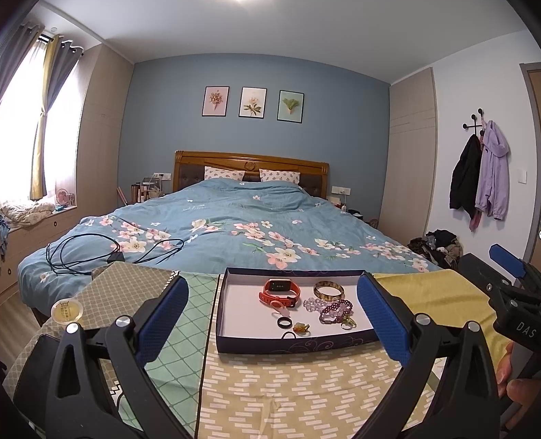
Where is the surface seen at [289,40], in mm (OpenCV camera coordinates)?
(203, -1966, 1688)

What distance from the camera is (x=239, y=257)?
62.6 cm

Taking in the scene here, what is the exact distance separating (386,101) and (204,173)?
2596 millimetres

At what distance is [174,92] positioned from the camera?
2.096 metres

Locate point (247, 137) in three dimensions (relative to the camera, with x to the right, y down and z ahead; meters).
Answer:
(-0.267, -0.953, 2.304)

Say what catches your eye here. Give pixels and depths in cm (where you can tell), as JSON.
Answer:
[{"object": "jewelry", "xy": [306, 306], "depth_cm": 33.5}, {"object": "flat box", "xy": [291, 345], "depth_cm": 22.7}, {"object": "bed", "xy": [236, 222]}]

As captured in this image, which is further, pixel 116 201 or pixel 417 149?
pixel 116 201

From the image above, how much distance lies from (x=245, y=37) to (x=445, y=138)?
2.333 meters

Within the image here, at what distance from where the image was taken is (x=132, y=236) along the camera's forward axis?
78.3 cm

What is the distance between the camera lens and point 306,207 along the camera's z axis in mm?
1835

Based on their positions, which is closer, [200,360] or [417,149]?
[200,360]

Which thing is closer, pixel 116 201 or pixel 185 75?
pixel 185 75

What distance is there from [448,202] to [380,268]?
4.811ft

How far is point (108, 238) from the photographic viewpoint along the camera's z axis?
0.656 metres

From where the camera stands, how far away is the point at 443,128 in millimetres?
1398

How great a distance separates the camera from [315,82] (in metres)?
2.178

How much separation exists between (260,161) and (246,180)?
27.2cm

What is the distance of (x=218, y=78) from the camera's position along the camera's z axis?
6.890ft
